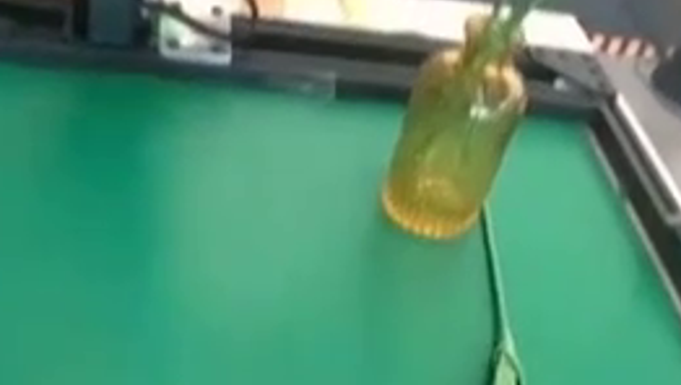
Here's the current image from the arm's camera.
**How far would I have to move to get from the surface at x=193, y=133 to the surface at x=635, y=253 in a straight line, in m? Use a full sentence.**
The direct distance between the surface at x=193, y=133 and the surface at x=635, y=253 works out to 0.298 meters.

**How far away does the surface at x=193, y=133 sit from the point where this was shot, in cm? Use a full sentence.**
The surface at x=193, y=133 lies at roughly 55.7 centimeters from the camera.

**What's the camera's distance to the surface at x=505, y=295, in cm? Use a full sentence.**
The surface at x=505, y=295 has a depth from the camera of 49.8 centimeters.

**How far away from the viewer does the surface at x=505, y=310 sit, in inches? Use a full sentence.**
The surface at x=505, y=310 lies at roughly 19.0 inches from the camera.

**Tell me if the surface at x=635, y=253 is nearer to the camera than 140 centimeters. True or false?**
True

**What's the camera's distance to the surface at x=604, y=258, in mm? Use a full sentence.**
The range from the camera to the surface at x=604, y=258 is 545 millimeters.

